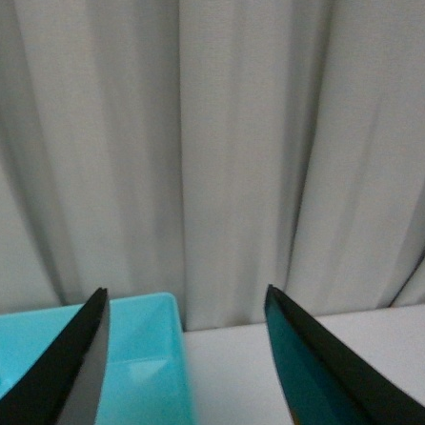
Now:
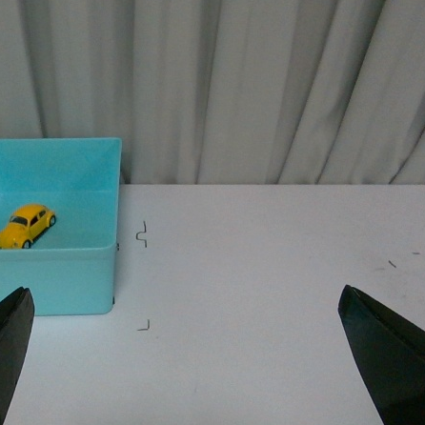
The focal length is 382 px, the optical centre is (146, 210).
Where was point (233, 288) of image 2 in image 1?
hidden
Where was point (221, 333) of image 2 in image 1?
out of view
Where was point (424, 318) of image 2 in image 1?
out of view
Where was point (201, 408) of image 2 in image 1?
out of view
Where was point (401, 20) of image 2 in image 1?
out of view
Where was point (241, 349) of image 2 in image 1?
out of view
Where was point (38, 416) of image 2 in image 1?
out of view
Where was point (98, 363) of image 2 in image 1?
out of view
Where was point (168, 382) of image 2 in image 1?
out of view
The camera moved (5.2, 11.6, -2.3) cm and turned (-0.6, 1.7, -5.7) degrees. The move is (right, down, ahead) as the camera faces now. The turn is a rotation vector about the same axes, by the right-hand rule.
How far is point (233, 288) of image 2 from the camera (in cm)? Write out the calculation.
Match in image 1: hidden, so can't triangulate
Depth by eye ≈ 47.2 cm
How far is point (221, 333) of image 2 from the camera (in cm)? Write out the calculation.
Match in image 1: out of view, so can't triangulate
Depth by eye ≈ 41.2 cm
